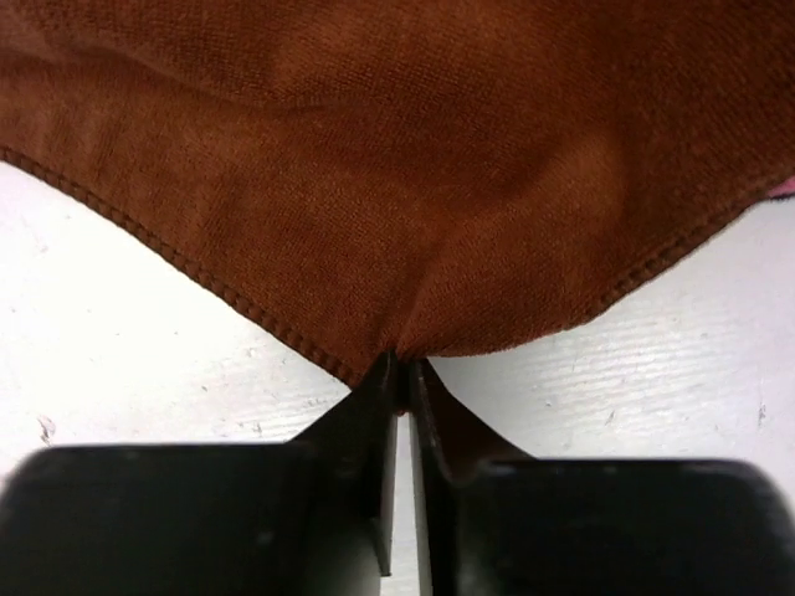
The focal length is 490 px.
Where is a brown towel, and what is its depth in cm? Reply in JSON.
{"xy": [413, 176], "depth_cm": 13.7}
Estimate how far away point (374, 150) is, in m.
0.135
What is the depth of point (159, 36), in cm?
12.1
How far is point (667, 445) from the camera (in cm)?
15.0
